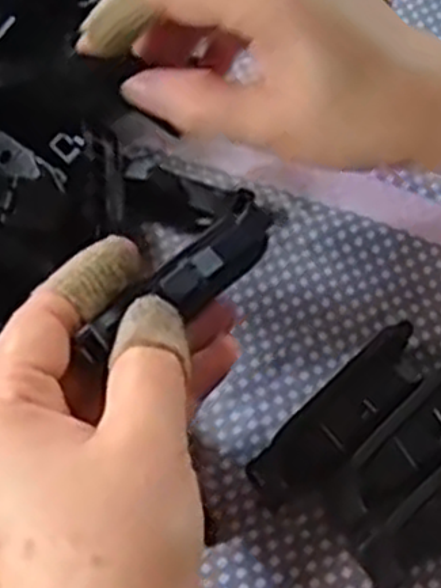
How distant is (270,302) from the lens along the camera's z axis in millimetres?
334

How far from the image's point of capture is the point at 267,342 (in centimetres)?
32.8

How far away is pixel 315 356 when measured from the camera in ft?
1.065

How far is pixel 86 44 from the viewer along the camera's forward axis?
0.299 meters

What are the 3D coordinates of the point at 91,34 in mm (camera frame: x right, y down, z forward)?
(-42, -84, 296)

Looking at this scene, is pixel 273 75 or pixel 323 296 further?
pixel 323 296

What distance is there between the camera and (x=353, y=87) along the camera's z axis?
0.284 metres

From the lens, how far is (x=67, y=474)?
222 millimetres

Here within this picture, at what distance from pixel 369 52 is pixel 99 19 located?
0.086m

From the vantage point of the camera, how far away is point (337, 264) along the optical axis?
1.109ft

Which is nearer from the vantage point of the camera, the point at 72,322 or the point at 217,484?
the point at 72,322

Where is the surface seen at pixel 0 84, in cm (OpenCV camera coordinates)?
(-8.0, -7.6, 33.9)

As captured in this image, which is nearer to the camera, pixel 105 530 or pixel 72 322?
pixel 105 530

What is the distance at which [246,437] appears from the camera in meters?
0.315

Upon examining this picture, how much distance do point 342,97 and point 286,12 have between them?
0.102 feet

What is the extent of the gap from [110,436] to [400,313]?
136 mm

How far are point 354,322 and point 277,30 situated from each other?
0.107 metres

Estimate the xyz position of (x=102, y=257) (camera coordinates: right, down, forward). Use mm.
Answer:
(-34, -11, 273)

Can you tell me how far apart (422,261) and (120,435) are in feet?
0.493

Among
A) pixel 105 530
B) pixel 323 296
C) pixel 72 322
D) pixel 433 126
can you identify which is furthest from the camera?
pixel 323 296

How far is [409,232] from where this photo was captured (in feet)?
1.115

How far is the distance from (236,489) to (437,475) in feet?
0.215

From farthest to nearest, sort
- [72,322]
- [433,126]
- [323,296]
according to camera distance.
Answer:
[323,296] → [433,126] → [72,322]
